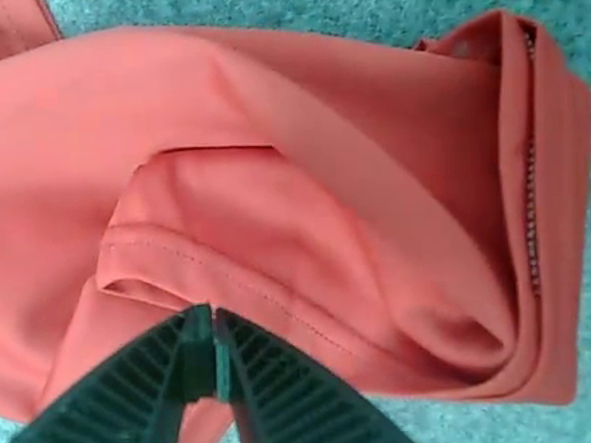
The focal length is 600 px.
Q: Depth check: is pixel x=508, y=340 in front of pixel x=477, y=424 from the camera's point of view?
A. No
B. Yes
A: B.
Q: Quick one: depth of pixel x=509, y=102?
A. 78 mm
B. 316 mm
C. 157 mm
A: C.
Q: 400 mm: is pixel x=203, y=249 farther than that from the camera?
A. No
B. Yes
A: A.
